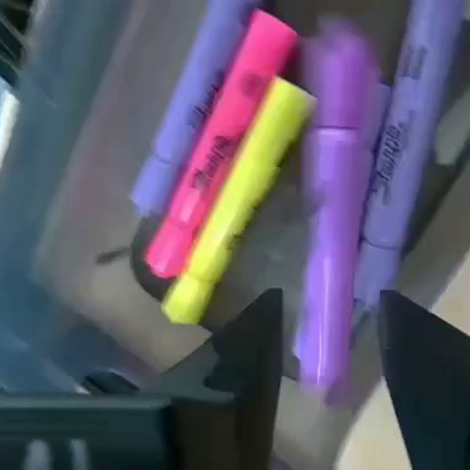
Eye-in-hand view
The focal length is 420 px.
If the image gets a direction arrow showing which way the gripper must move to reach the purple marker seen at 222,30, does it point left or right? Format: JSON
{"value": "left"}

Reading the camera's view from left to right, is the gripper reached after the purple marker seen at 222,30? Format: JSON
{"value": "yes"}

